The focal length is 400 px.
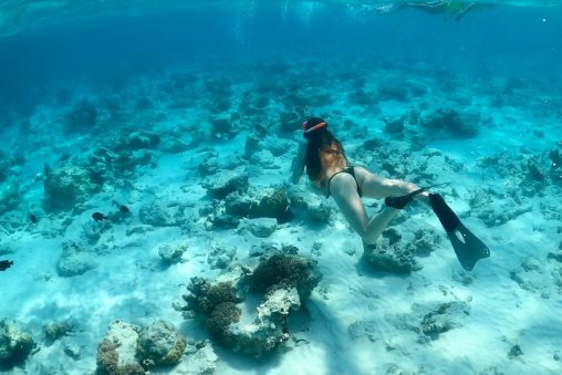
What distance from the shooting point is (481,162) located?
45.9ft

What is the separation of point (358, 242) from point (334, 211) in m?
1.36

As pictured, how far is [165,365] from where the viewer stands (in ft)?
19.6

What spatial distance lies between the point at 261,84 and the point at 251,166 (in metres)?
13.6

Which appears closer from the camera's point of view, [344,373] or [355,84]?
[344,373]

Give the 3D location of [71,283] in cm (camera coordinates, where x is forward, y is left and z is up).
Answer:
(943, 477, -219)

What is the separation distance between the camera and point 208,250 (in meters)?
9.38

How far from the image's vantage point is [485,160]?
1398 centimetres

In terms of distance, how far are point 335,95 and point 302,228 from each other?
48.2 ft

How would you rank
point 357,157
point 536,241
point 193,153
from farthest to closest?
point 193,153, point 357,157, point 536,241

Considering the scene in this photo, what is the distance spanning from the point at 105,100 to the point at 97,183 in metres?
15.9

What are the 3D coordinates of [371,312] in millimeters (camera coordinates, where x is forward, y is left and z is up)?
(7124, -1602, -2216)

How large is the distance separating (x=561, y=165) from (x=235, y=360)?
13356 mm

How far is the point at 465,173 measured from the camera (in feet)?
42.7

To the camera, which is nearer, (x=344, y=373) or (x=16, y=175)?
(x=344, y=373)

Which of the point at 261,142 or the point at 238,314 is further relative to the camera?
the point at 261,142

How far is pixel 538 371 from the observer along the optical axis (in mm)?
6229

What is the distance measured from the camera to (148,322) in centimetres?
748

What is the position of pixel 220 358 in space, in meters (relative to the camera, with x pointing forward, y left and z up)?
(6.19, 0.91, -2.60)

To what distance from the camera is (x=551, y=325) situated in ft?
23.5

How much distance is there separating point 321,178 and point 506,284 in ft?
15.4

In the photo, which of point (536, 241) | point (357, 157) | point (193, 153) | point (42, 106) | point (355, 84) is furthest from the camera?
point (42, 106)

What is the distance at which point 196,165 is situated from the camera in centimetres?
1478
